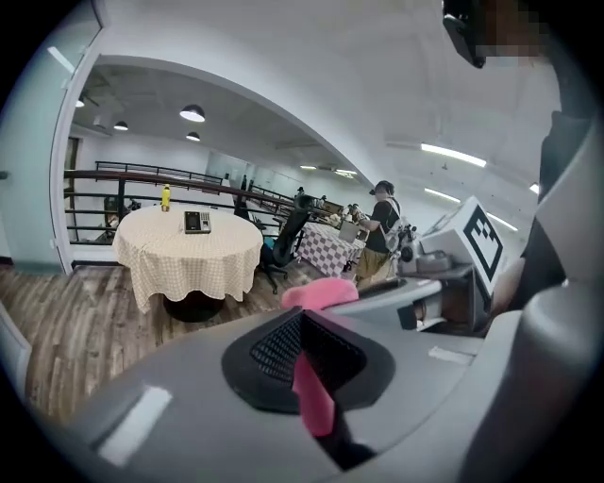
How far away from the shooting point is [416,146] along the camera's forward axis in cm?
309.0

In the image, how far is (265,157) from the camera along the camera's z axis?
7.734 meters

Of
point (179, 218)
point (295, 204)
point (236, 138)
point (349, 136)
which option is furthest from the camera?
point (236, 138)

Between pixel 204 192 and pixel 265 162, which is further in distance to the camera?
pixel 265 162

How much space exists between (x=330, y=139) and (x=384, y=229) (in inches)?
82.24

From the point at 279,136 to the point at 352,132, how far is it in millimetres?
4682

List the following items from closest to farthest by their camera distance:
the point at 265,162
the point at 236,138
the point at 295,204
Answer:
the point at 295,204 → the point at 236,138 → the point at 265,162

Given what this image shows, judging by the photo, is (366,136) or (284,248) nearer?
(284,248)

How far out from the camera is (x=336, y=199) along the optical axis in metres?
7.741

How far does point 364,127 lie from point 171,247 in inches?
169.81

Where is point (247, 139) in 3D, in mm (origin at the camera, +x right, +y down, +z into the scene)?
(-2977, -5467, 6590)

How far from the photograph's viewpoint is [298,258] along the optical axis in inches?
89.41

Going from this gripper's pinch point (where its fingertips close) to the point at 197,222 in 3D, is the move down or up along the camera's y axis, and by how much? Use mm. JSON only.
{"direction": "up", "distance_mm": 163}

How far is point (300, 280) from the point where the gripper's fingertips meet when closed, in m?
2.256

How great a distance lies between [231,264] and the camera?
778mm

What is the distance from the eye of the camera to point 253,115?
4374 mm

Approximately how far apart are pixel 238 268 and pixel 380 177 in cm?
532.2

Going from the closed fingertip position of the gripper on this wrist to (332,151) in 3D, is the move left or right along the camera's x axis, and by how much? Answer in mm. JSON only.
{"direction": "right", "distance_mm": 660}

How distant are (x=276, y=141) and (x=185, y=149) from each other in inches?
182.39

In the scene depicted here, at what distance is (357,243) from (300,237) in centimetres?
91.7

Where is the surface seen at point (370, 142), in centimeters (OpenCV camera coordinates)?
(189.9, -266.0, 328.4)

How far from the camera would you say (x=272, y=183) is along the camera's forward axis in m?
8.412

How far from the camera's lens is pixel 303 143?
6.159 m

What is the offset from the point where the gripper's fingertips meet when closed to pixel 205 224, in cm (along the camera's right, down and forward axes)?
(-66.4, -14.5, 74.5)

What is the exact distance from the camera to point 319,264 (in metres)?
2.029

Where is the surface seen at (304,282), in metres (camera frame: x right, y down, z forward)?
(0.038, 0.722, 2.258)

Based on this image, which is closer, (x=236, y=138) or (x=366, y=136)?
(x=366, y=136)
